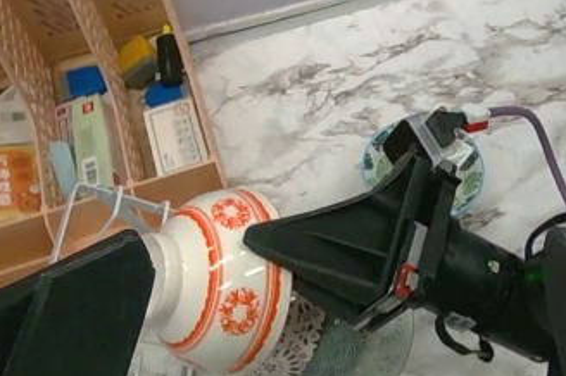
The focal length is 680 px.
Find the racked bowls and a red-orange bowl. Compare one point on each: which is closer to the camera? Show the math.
Racked bowls: pixel (330, 354), depth ≈ 49.1 cm
Red-orange bowl: pixel (221, 280), depth ≈ 36.0 cm
Depths: 36.0 < 49.1
Answer: red-orange bowl
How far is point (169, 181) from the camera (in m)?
0.643
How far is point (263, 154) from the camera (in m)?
0.752
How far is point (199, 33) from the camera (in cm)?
83.9
